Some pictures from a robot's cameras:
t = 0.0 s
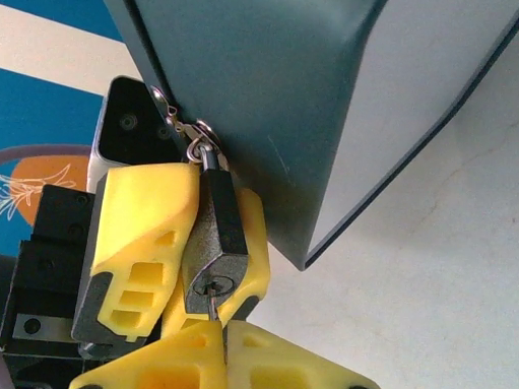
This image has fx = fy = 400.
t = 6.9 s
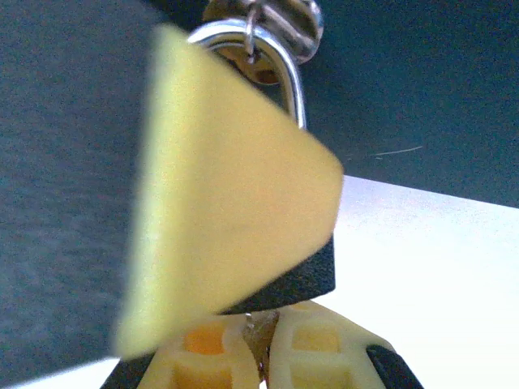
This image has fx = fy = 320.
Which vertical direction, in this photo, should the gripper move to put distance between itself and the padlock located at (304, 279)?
down
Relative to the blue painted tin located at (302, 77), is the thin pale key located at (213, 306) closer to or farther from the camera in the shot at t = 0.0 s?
farther
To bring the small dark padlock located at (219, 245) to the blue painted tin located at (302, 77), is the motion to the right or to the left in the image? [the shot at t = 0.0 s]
right
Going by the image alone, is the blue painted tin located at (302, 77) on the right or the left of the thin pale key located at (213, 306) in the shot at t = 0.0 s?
right
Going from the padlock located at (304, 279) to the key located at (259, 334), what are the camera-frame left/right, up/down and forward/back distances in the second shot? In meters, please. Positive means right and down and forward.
(-0.009, 0.015, 0.009)
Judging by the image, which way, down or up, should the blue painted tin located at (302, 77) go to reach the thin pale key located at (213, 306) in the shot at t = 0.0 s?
down
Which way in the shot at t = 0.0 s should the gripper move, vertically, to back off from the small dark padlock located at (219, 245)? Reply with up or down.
down
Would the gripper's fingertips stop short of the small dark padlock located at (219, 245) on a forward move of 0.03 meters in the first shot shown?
Nope
